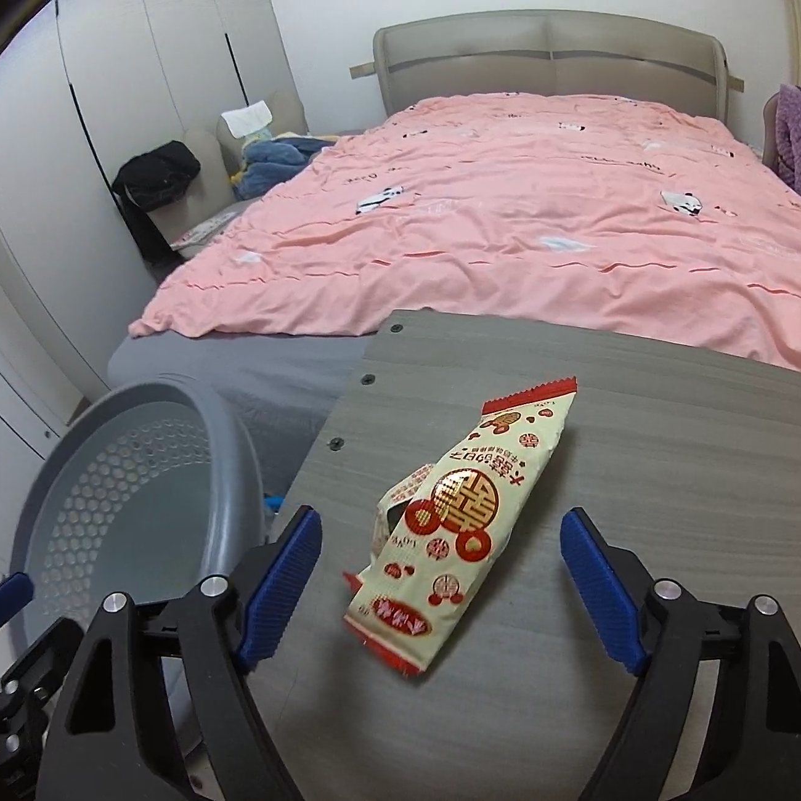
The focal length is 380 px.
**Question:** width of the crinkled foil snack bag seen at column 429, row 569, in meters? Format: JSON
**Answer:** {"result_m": 0.039}

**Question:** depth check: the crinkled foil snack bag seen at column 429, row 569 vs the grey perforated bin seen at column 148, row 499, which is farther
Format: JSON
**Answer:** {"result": "grey perforated bin"}

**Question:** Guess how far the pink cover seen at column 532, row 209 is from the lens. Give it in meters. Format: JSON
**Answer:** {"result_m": 0.512}

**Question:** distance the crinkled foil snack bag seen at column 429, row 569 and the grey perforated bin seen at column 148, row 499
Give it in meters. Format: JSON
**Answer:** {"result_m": 0.311}

